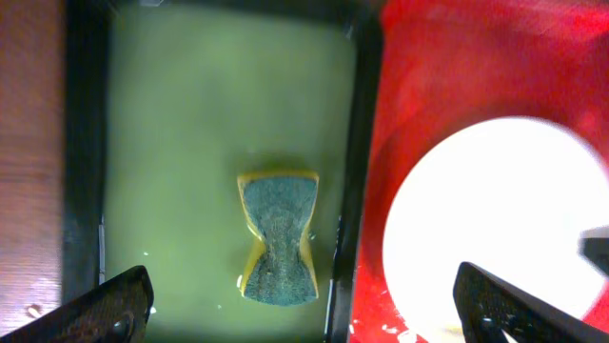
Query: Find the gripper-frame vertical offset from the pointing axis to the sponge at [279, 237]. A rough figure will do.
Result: down 6cm
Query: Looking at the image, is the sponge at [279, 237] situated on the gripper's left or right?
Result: left
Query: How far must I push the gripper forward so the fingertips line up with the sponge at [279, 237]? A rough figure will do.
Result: 10cm
